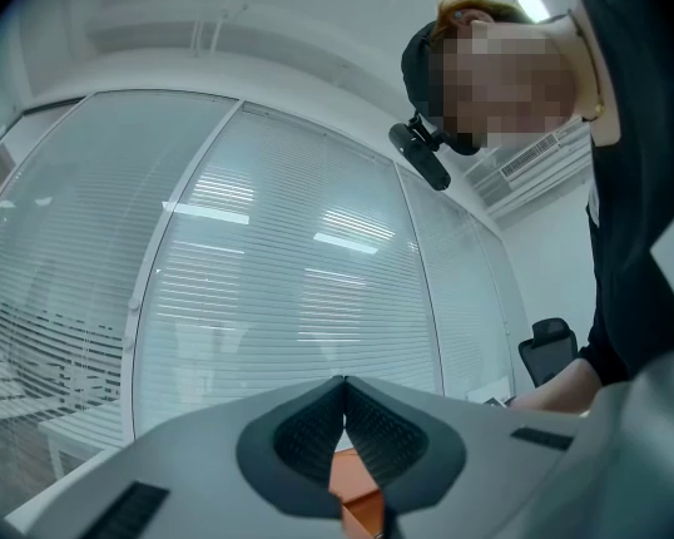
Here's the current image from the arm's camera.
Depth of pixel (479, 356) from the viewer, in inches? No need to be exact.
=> about 36 in
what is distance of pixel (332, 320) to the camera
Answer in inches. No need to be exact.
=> about 24 in
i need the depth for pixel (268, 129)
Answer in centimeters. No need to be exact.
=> about 87 cm
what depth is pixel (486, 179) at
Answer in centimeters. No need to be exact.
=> about 231 cm
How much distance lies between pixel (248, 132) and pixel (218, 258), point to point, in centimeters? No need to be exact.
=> about 71 cm
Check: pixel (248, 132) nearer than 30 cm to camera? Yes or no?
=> no
